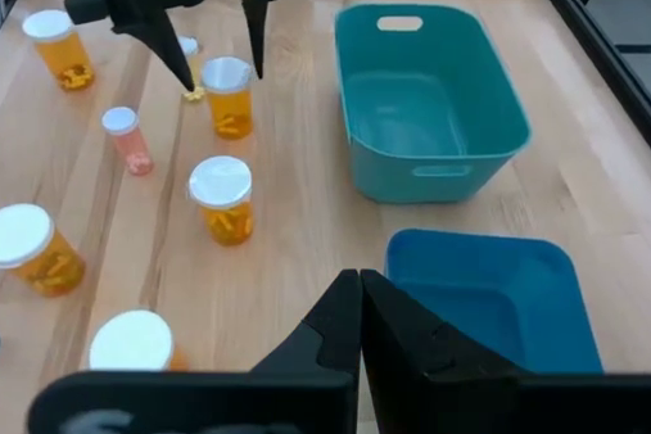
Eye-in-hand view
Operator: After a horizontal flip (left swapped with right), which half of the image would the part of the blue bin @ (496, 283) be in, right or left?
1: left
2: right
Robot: 1
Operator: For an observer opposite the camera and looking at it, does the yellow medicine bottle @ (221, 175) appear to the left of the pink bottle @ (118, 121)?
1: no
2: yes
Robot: 2
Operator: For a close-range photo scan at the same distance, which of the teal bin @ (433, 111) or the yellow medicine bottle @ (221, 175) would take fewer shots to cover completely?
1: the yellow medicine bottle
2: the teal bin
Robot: 1
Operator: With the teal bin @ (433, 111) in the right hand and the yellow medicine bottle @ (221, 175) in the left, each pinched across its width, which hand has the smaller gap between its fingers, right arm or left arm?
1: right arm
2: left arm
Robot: 2
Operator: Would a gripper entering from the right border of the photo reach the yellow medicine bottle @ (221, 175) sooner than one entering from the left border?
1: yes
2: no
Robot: 2
